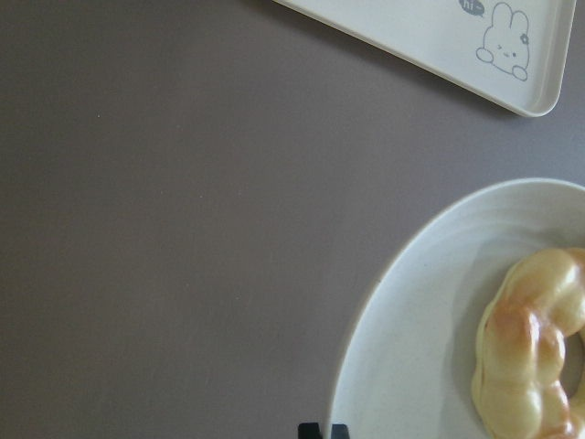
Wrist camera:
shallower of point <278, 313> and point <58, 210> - Point <58, 210>
